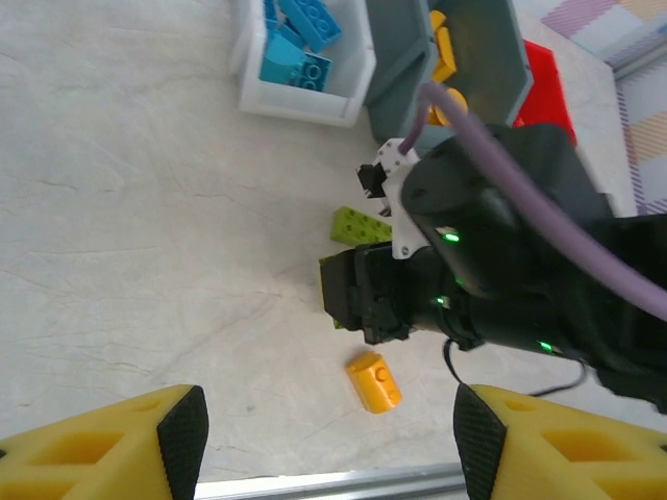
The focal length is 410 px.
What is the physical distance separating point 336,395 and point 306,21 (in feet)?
1.175

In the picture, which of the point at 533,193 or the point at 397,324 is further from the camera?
the point at 397,324

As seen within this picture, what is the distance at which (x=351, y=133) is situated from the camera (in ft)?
1.488

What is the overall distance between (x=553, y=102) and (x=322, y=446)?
52.3 cm

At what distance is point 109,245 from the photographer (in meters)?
0.314

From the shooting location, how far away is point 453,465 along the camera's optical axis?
0.422 m

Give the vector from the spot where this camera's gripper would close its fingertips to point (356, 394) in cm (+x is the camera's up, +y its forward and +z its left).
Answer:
(-10.0, 29.3, -2.7)

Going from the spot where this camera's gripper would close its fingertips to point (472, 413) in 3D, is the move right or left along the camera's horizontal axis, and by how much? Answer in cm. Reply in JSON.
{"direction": "right", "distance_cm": 2.8}

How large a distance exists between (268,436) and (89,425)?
297 millimetres

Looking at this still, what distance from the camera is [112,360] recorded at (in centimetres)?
29.8

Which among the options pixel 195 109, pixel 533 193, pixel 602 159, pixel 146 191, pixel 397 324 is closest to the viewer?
pixel 533 193

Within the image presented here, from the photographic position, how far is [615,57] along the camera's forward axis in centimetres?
82.9

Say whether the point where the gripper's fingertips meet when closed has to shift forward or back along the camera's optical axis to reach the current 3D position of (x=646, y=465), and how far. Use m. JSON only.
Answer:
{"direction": "back", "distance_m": 0.036}

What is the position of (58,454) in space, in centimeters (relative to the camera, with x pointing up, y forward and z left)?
(-3.3, 6.5, 4.3)

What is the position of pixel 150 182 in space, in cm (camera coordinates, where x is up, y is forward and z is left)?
(5.7, 33.9, 14.7)

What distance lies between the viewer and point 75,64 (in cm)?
33.1

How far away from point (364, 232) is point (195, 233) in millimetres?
160

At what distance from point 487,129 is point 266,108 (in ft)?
0.797

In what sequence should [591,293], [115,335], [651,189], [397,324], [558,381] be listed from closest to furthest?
[591,293] < [397,324] < [115,335] < [558,381] < [651,189]

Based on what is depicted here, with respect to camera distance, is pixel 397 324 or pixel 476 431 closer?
pixel 476 431

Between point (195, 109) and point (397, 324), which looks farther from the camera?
point (195, 109)

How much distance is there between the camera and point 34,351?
0.910 ft

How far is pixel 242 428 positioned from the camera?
331 millimetres

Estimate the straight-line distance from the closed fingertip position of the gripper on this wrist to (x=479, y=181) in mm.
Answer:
109

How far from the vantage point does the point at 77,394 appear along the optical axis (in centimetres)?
28.3

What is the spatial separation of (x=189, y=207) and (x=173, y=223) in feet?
0.064

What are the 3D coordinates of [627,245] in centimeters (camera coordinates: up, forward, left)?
(0.3, 18.4, -13.6)
